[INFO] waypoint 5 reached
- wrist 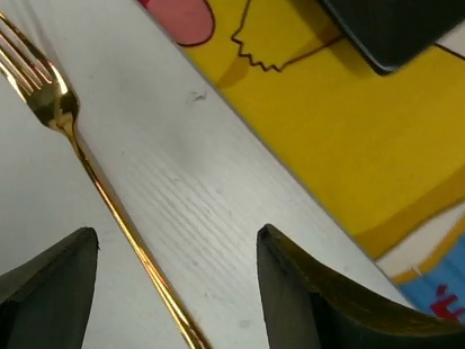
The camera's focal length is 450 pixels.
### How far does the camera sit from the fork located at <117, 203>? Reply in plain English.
That's 220 mm.

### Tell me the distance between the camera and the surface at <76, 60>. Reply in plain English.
That's 199 mm.

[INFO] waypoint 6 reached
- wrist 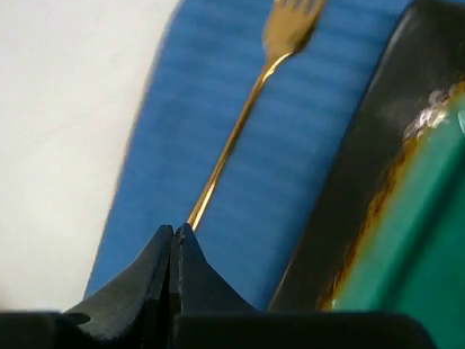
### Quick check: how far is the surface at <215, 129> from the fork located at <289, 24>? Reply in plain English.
Roughly 62 mm.

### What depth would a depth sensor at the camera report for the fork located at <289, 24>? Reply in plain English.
The depth is 209 mm.

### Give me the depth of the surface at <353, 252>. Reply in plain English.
About 197 mm from the camera.

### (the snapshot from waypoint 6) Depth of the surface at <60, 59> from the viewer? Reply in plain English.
It's 272 mm away.

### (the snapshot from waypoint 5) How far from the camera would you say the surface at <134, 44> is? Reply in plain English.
I'd say 195 mm.

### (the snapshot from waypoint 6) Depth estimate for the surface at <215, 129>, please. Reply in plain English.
230 mm, roughly.

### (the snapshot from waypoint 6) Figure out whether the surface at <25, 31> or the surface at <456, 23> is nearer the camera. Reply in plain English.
Looks like the surface at <456, 23>.

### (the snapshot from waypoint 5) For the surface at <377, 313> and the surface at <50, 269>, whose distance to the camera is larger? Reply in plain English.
The surface at <50, 269> is the more distant one.

